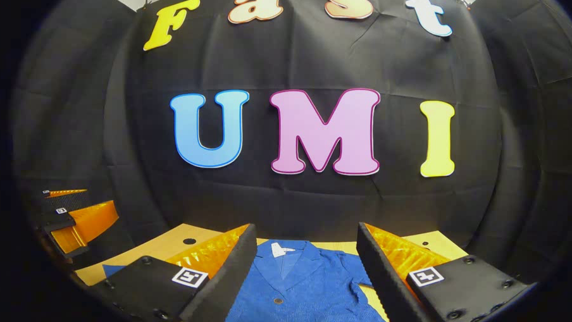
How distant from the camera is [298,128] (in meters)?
0.647

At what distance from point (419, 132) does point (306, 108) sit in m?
0.405

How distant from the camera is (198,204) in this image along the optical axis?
787mm

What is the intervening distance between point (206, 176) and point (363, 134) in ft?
1.953

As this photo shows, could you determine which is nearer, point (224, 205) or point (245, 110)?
point (245, 110)

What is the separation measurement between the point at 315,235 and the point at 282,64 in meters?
0.725

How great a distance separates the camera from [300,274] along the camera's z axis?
511 millimetres

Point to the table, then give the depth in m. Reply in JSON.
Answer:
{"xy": [178, 238], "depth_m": 0.693}

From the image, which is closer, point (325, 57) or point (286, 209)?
point (325, 57)

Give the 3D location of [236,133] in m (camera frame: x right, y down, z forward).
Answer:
(-0.175, -0.107, 0.689)

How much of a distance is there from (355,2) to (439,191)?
3.153ft

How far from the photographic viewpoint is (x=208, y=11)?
0.652 m

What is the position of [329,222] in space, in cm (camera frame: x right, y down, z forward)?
(15.3, 25.9, 70.3)

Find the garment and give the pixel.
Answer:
(298, 299)

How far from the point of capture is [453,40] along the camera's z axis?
51.3cm

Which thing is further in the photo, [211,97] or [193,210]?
[193,210]

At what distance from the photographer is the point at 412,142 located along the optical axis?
0.590 m

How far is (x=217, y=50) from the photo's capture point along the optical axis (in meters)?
0.674

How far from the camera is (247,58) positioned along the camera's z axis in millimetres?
660
